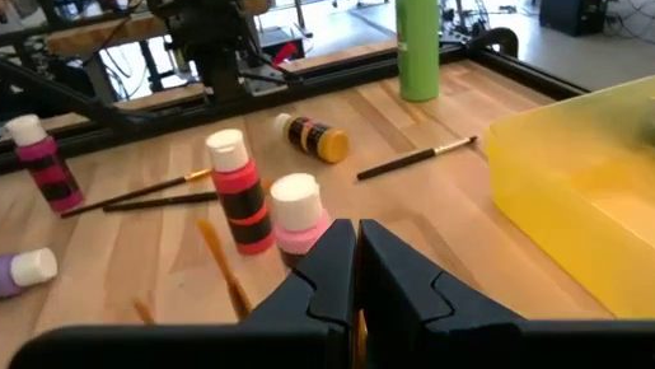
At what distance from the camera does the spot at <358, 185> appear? 39.0 centimetres
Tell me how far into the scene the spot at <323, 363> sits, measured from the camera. 3.6 centimetres
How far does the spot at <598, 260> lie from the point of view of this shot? 24.1 centimetres
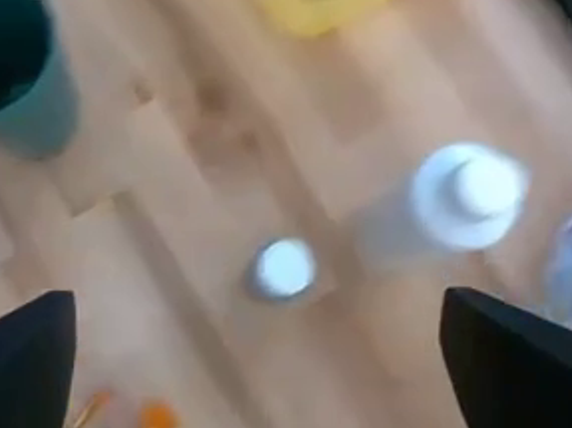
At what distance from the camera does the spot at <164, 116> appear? 43.3 centimetres
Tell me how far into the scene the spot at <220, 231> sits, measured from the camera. 42.5 centimetres
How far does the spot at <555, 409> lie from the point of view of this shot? 8.1 centimetres
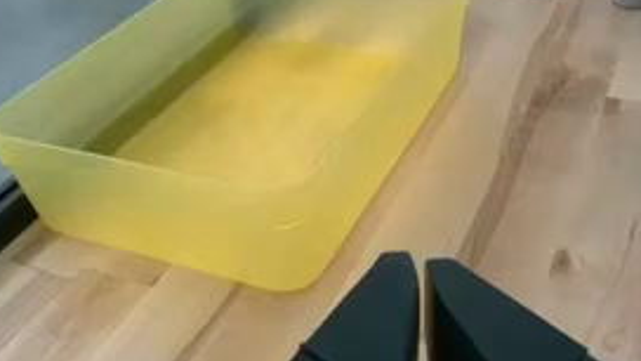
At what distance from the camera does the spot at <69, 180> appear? 37.5 centimetres
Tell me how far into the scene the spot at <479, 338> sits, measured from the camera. 8.0 centimetres
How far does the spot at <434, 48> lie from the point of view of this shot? 43.8 centimetres
